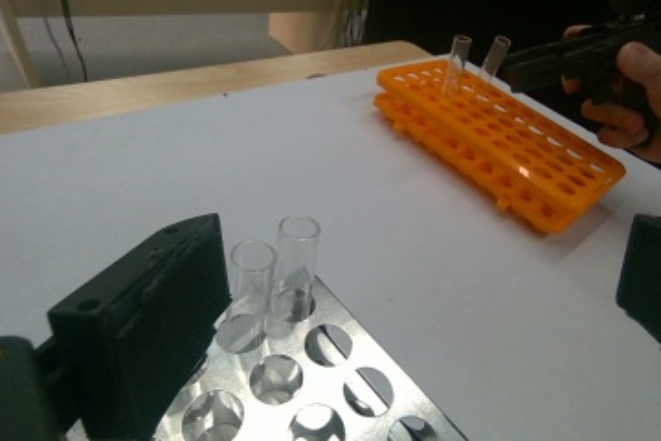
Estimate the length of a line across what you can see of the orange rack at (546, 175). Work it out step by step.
True size ≈ 24.0 cm
Edges: (378, 74), (591, 205)
Size in the image = sqrt((591 - 378)^2 + (205 - 74)^2) = 250 px
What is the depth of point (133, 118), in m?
0.352
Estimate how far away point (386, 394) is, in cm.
15.2
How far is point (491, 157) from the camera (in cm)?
35.3
